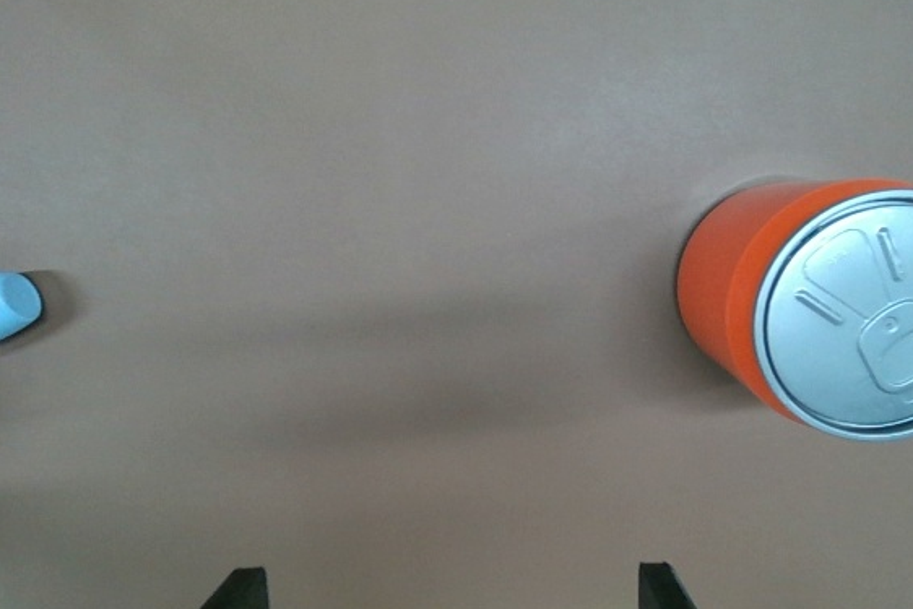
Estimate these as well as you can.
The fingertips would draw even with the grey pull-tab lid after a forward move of 24.1 centimetres.
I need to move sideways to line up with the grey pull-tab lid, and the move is 26.2 centimetres to the right.
